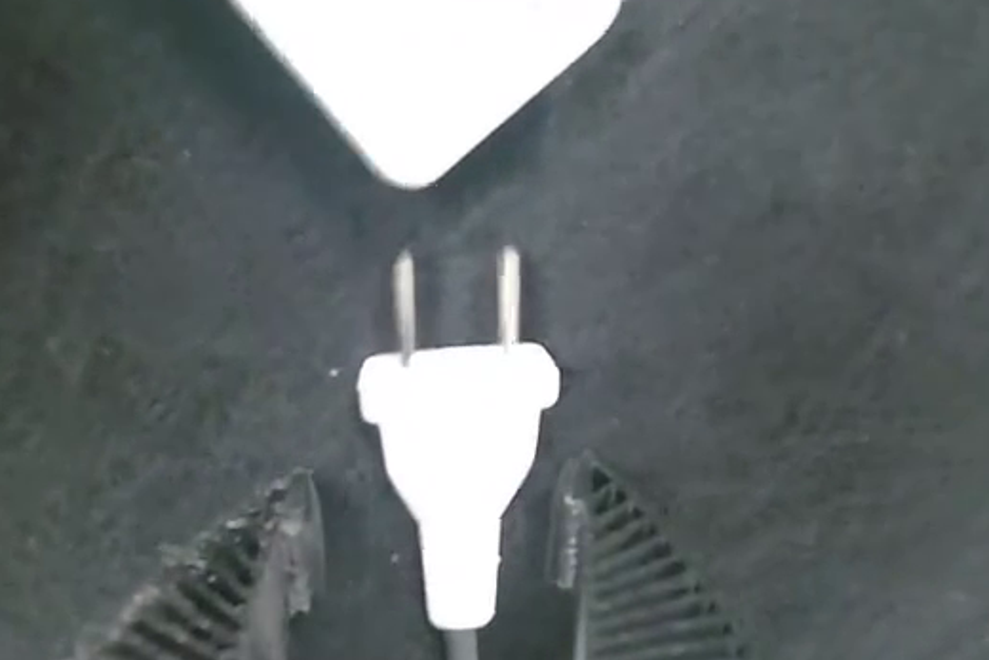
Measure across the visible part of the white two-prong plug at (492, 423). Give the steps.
True size ≈ 2.5 cm
Endpoints: (385, 459), (555, 403)
Size in pixels = √((555 - 385)² + (459 - 403)²) = 179 px
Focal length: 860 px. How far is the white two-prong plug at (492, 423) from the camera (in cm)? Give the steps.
Depth = focal length × true size / size in pixels = 860 × 2.5 / 179 = 12.0 cm
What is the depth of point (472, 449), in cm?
11.1
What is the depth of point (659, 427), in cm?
12.5
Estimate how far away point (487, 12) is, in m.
0.091
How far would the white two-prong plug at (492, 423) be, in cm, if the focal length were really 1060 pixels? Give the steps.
Depth = focal length × true size / size in pixels = 1060 × 2.5 / 179 = 14.8 cm
